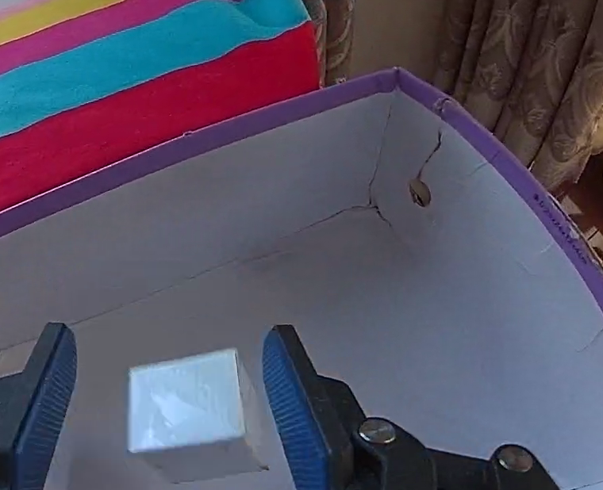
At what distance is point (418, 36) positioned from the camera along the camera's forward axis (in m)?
0.888

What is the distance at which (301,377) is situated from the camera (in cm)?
10.1

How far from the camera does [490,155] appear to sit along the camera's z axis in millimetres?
230

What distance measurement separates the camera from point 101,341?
276 millimetres

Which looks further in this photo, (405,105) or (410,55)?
(410,55)

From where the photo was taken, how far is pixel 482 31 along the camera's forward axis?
80.1 cm

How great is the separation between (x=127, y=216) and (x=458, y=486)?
20.0 cm

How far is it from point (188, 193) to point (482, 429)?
0.700 feet

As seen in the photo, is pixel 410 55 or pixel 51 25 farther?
pixel 410 55

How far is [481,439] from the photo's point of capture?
256mm

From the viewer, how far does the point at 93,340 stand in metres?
0.275

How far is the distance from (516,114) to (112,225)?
32.97 inches

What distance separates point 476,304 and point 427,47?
792mm

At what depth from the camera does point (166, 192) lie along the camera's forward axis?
0.232 metres

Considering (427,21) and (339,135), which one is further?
(427,21)

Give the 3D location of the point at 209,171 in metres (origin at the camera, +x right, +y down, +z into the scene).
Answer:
(-0.045, -0.036, 0.235)

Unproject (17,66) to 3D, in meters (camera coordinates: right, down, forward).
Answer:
(-0.176, -0.114, 0.257)

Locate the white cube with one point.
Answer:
[186, 404]
